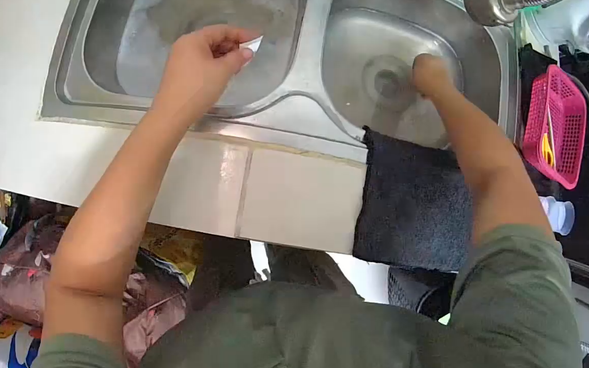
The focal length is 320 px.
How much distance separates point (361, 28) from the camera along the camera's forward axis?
53.2 centimetres

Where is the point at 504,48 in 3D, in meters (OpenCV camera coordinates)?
(0.372, -0.246, 0.427)

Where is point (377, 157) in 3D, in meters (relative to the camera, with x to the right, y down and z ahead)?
(0.103, -0.033, 0.383)

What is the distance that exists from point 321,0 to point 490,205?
0.337 metres

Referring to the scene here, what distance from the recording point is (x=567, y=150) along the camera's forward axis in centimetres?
39.4

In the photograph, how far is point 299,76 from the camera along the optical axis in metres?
0.388

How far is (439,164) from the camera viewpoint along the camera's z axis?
0.397 metres

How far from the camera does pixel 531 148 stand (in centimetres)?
39.4

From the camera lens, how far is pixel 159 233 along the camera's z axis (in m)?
0.928

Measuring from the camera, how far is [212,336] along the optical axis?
0.269 meters

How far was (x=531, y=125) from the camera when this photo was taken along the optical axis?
395mm

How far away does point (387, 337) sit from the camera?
22.3 cm

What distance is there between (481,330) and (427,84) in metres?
0.348

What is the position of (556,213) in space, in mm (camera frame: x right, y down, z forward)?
(403, 36, 355)
